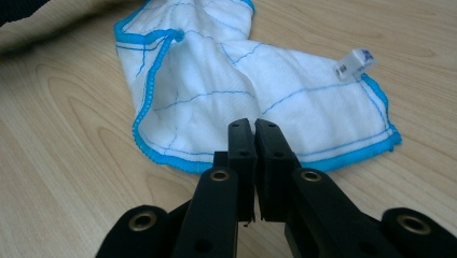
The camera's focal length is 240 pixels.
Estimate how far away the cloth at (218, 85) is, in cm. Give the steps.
True span ≈ 18.7 cm
Endpoints: (129, 87), (376, 83)
Apparent span = √((376 - 129)² + (87 - 83)²) = 247 px
Depth = focal length · true span / apparent span = 240 · 18.7 / 247 = 18.2 cm
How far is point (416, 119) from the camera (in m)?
0.157
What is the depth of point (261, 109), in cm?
17.0
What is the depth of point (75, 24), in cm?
26.4
